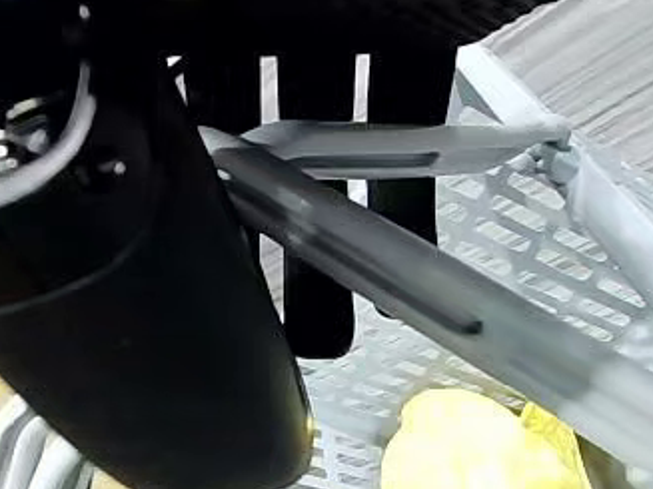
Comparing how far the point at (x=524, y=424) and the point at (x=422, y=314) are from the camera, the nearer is the point at (x=422, y=314).
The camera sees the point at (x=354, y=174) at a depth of 0.10 m.
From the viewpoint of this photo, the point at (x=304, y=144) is 0.10 m away.
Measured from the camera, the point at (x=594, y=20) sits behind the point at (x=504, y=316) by 0.95 m.
